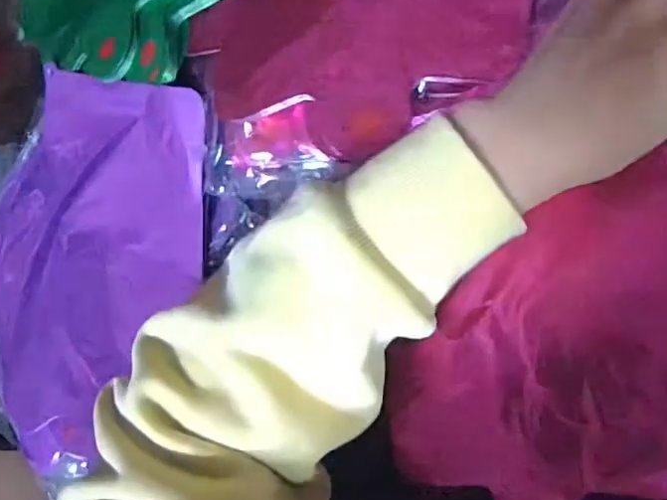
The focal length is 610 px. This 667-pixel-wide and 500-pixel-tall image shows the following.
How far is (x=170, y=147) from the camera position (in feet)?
1.184

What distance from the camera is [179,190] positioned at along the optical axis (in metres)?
0.356

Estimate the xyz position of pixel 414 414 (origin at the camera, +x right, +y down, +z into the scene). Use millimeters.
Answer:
(42, 91, 331)

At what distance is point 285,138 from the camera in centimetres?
31.6

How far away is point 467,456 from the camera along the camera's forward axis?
1.038ft

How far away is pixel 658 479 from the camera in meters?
0.275

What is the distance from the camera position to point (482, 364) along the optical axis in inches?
12.51

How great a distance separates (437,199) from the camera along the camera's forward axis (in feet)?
0.723

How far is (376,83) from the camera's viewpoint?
296mm

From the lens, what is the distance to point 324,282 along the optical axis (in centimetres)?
22.3
